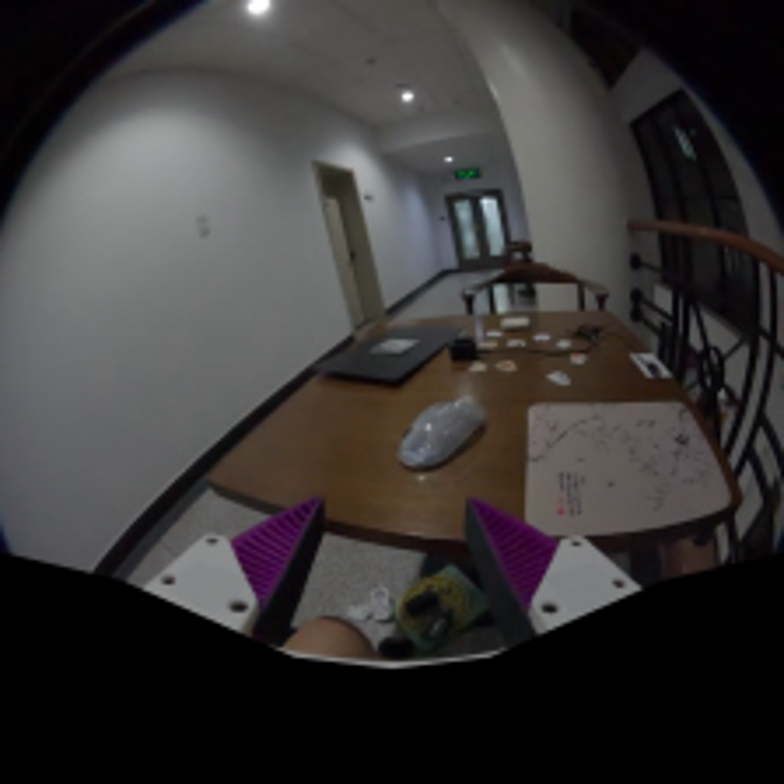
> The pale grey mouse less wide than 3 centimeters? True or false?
False.
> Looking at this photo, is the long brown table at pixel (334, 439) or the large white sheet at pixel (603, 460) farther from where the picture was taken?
The long brown table.
